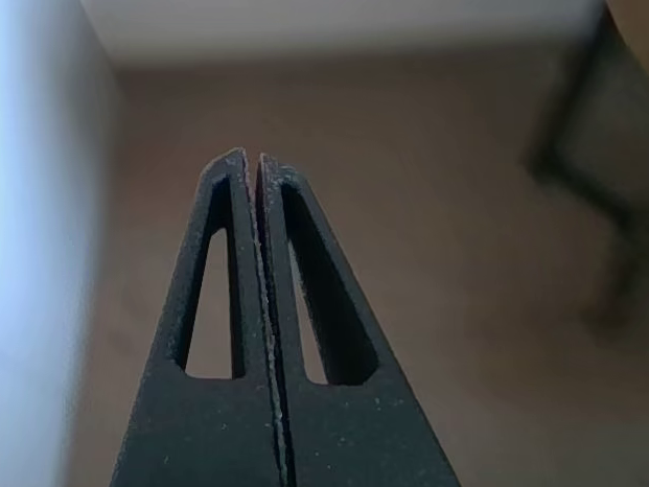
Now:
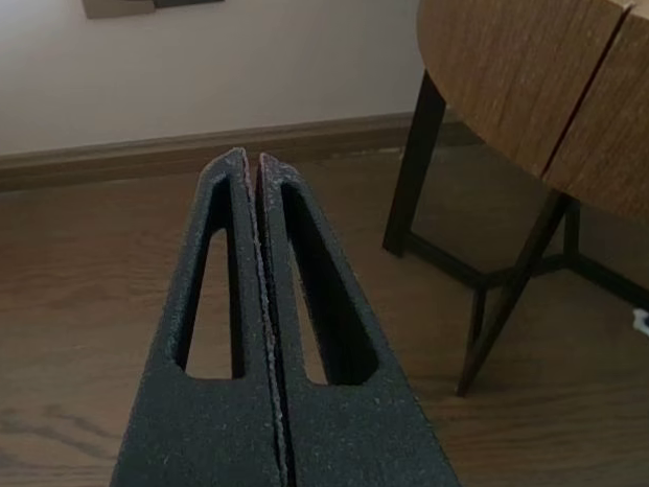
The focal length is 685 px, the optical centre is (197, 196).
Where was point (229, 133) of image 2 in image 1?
[367, 36]
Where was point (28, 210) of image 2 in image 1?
[159, 105]
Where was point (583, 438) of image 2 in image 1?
out of view
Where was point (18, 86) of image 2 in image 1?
out of view
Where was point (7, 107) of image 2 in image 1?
[144, 3]
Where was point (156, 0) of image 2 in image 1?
out of view
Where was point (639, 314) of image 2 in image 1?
out of view
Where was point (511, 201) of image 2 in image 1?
out of view
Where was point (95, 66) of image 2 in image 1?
out of view
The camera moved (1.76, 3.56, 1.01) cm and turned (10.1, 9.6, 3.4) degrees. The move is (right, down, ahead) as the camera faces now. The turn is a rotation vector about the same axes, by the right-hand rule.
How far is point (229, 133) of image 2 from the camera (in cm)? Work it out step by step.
Same point in image 1: (367, 36)
Lens distortion: small
Corrected for the turn = (367, 36) rotated by (-10.1, -9.6, -3.4) degrees = (240, 156)
Parallax in y = 156 - 133 = 23 px
Pixels from centre = 156 - 196 = -40 px
Depth = (focal length × move down - pixels from centre × move ahead) / parallax = (685 × 3.56 - (-40) × 1.01) / 23 = (2438.6 - (-40.4)) / 23 = 2479 / 23 = 107.8 cm
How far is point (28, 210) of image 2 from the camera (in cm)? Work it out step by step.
Same point in image 1: (159, 105)
Lens distortion: small
Corrected for the turn = (159, 105) rotated by (-10.1, -9.6, -3.4) degrees = (40, 232)
Parallax in y = 232 - 210 = 22 px
Pixels from centre = 232 - 196 = 36 px
Depth = (focal length × move down - pixels from centre × move ahead) / parallax = (685 × 3.56 - 36 × 1.01) / 22 = (2438.6 - 36.36) / 22 = 2402.24 / 22 = 109.2 cm
